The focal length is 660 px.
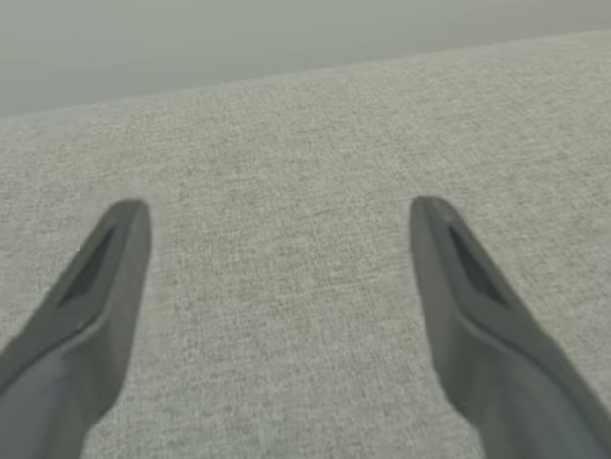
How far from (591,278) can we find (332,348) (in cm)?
7.9

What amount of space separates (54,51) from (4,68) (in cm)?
4.5

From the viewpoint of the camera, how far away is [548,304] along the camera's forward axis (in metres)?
0.19

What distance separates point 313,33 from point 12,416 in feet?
1.69

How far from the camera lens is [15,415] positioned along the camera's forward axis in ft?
0.22

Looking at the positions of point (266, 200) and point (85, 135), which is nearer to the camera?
point (266, 200)

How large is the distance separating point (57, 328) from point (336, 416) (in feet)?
0.34

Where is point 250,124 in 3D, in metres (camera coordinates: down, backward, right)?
(-0.046, -0.283, -0.024)

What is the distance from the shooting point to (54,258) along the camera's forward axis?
21.3 centimetres

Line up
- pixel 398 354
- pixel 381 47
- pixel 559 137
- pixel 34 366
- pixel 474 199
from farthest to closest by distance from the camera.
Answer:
pixel 381 47
pixel 559 137
pixel 474 199
pixel 398 354
pixel 34 366

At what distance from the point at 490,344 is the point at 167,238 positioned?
0.506ft

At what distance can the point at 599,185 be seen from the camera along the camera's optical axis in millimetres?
232

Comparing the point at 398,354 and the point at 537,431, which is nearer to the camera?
the point at 537,431

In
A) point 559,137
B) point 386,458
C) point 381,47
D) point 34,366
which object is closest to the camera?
point 34,366

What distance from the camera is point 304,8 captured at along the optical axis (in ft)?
1.73

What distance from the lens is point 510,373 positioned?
0.08m

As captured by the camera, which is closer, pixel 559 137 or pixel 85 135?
pixel 559 137

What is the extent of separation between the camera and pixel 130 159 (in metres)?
0.26

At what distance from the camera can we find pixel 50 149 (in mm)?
274

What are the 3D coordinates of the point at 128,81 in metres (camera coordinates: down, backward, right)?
(-0.126, -0.543, -0.150)

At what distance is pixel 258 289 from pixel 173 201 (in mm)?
56

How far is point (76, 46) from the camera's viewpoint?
1.699 ft

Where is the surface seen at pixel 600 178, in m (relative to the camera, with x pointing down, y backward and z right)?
(-0.018, -0.234, 0.101)
